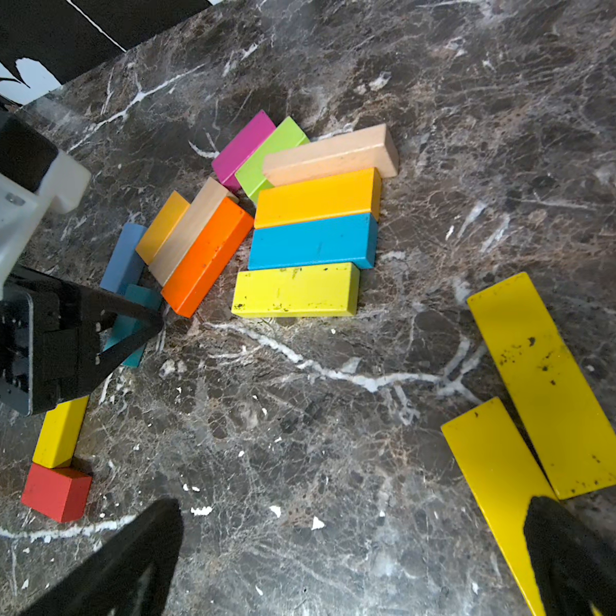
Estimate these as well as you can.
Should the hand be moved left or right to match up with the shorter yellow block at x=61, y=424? left
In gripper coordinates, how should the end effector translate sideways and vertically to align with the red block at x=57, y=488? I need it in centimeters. left 22.5cm / down 14.1cm
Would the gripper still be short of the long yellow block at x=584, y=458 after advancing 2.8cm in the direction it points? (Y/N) Y
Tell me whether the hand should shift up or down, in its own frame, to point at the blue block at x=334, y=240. up
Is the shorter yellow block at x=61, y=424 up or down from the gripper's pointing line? down
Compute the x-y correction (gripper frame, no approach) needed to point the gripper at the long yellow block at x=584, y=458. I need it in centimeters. right 9.5cm / down 2.3cm
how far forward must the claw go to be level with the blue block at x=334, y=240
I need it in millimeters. 152mm
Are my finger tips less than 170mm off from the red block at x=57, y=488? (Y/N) N
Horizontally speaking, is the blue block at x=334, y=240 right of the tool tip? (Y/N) N
